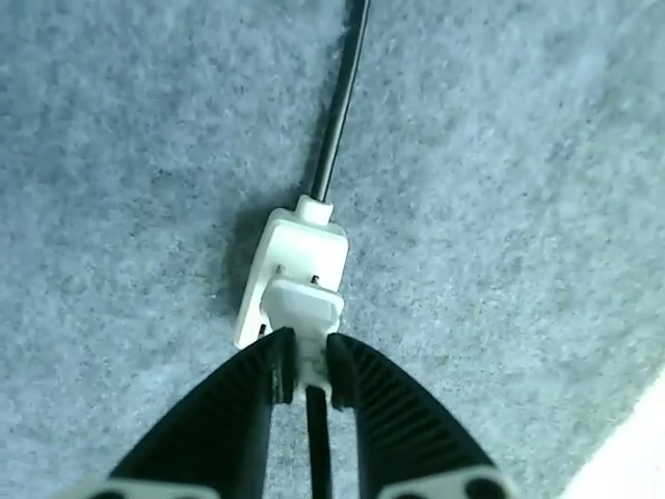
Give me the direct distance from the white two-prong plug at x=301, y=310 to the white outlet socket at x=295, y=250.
roughly 1.1 inches
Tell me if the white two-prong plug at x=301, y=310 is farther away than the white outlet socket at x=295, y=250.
nope
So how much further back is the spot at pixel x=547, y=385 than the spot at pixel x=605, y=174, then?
roughly 1.5 inches
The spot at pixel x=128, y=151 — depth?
roughly 5.9 inches
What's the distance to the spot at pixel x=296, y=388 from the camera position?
roughly 4.7 inches
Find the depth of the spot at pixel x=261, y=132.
roughly 6.0 inches
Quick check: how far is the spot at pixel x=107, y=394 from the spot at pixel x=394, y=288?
roughly 4.8 inches
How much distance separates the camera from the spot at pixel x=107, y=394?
roughly 7.3 inches
